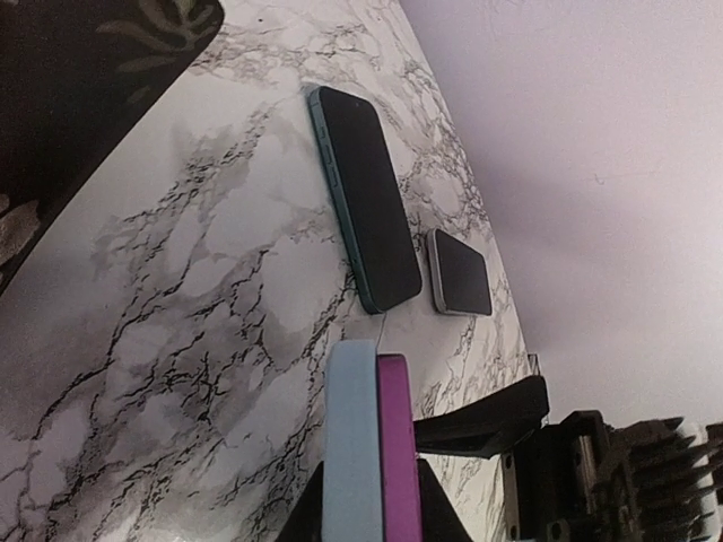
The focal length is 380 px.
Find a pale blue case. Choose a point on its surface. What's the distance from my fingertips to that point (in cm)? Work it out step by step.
Where the fingertips would meet: pixel (372, 476), depth ≈ 9.3 cm
Pale blue case: pixel (353, 508), depth ≈ 6.0 cm
Ahead = object depth − fingertip depth = 6.0 − 9.3 = -3.3 cm
Right of the fingertips ≈ -0.4 cm
Down from the fingertips ≈ -1.2 cm
Distance = √(ahead² + right² + down²) = √((-3.3)² + (-0.4)² + (-1.2)²) = 3.5 cm
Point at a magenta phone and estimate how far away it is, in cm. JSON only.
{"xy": [402, 505], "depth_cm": 6.2}
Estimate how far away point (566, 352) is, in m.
0.611
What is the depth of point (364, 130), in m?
0.248
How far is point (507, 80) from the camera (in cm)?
49.7
